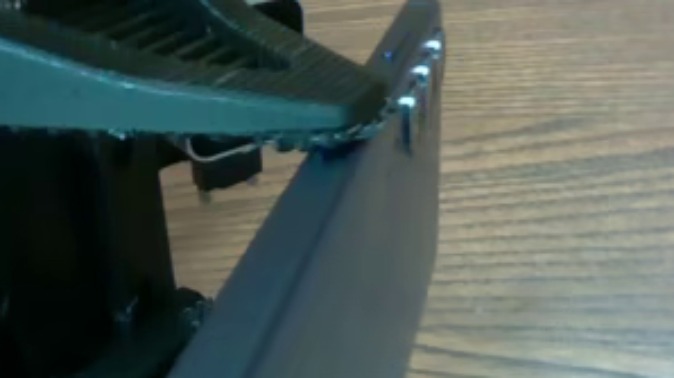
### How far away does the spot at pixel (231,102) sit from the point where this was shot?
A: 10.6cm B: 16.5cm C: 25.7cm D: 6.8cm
A: 10.6cm

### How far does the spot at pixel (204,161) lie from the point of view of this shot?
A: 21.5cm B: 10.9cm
A: 21.5cm

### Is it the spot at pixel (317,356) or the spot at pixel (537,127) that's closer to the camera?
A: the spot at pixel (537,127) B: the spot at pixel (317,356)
B: the spot at pixel (317,356)

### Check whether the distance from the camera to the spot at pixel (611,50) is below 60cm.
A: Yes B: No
A: Yes

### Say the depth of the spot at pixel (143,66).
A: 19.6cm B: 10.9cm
B: 10.9cm

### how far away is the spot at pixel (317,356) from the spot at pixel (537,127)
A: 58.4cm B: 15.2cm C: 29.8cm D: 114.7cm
C: 29.8cm

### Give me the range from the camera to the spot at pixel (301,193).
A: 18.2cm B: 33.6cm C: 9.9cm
C: 9.9cm

